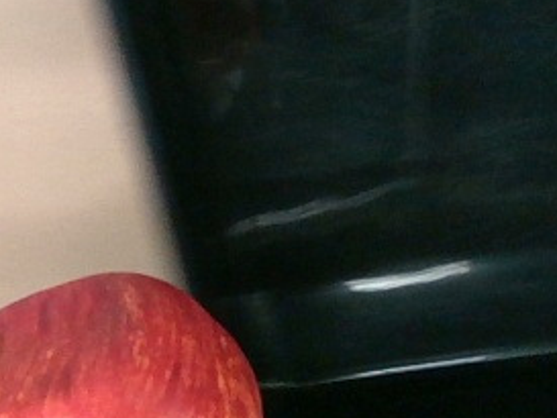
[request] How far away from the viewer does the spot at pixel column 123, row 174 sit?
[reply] It's roughly 12.8 inches from the lens.
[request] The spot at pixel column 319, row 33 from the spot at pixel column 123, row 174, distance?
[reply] Best guess: 3.8 inches.
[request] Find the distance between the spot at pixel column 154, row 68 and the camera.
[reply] That's 11.6 inches.
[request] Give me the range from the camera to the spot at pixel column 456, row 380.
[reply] It's roughly 14.5 inches from the lens.
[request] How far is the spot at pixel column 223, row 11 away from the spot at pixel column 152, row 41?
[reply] About 1.1 inches, straight-line.
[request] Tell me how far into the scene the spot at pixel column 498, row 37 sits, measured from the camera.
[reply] Looks like 12.2 inches.
